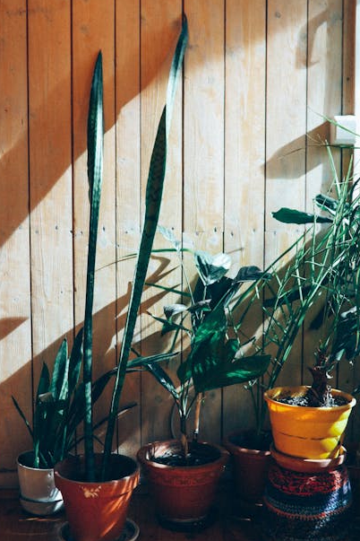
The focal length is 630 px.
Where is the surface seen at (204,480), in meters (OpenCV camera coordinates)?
(0.09, 0.74, 2.22)

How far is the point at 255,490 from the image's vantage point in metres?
2.35

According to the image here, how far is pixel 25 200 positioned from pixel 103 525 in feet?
4.09

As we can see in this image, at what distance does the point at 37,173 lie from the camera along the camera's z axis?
2.49m

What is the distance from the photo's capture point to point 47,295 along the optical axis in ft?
8.23

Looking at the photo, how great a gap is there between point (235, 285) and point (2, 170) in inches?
40.3

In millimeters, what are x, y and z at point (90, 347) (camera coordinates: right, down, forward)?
(-302, 258, 2104)

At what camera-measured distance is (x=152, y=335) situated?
2.55 metres

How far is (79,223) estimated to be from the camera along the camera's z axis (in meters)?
2.50

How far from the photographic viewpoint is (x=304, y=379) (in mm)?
2622

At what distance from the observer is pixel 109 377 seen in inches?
91.5

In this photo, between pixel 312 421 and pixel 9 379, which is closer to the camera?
pixel 312 421

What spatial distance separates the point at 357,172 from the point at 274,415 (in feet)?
3.49

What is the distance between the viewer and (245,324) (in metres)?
2.60

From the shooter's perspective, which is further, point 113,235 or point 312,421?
point 113,235

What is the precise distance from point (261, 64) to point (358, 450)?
1531 mm

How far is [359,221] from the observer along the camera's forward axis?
6.20ft

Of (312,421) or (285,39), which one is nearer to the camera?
(312,421)

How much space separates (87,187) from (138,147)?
258 millimetres

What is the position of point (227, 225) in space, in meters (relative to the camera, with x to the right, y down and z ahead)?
(0.19, -0.18, 2.57)

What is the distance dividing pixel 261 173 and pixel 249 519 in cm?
134
